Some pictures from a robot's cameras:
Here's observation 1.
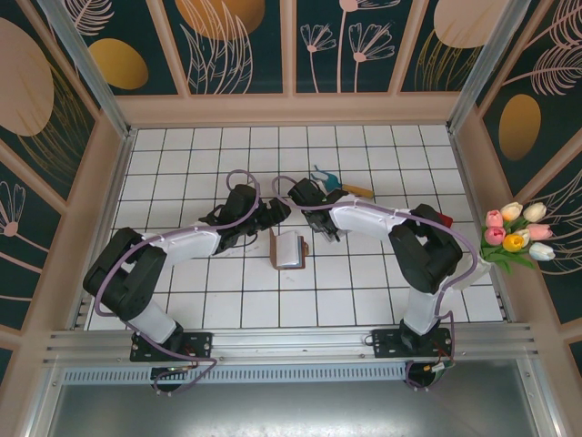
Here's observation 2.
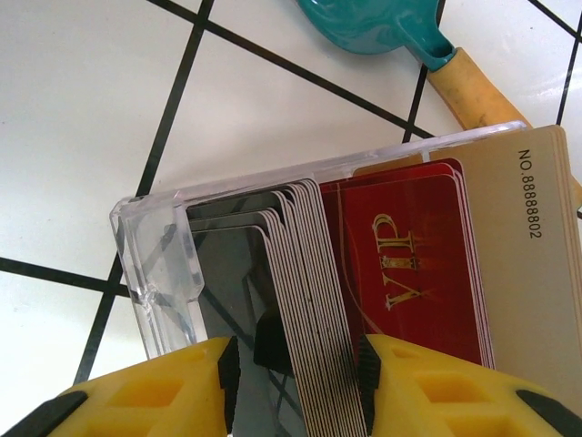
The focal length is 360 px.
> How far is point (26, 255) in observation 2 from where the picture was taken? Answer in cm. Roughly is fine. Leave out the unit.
11
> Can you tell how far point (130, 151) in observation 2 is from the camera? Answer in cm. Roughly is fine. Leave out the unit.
12
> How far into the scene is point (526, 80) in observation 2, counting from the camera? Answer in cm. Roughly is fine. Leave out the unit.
20
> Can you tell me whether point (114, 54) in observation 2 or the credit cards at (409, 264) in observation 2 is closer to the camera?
credit cards at (409, 264) in observation 2
